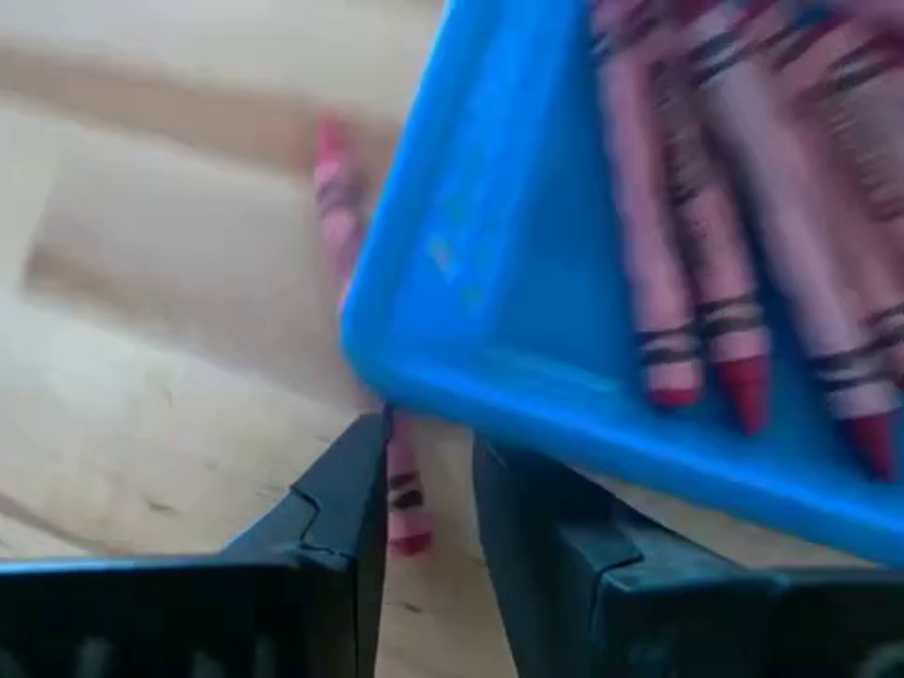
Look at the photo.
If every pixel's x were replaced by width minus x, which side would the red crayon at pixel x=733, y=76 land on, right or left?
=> left
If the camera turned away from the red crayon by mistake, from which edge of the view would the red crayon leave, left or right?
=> right
